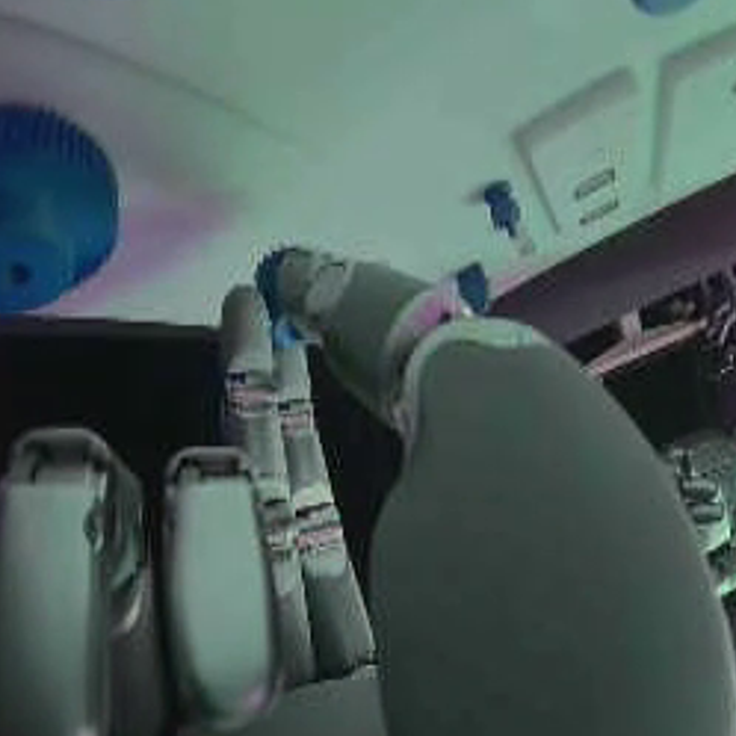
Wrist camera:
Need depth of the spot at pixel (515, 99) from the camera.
126 mm

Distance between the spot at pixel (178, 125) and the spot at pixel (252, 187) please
36 mm

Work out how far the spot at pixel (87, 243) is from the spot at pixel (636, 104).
199 mm

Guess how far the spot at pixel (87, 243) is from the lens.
97 mm

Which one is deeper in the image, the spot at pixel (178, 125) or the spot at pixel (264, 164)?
The spot at pixel (264, 164)

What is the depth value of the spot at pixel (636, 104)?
130 mm

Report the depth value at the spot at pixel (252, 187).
131 mm

